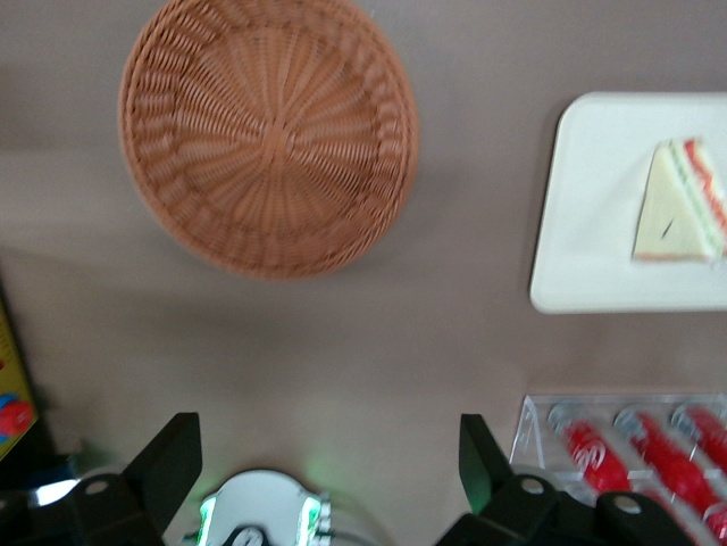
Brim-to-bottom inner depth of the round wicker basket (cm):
4.6
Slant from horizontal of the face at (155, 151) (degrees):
56
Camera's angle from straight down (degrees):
24
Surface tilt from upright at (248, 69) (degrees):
87
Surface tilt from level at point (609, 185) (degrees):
0
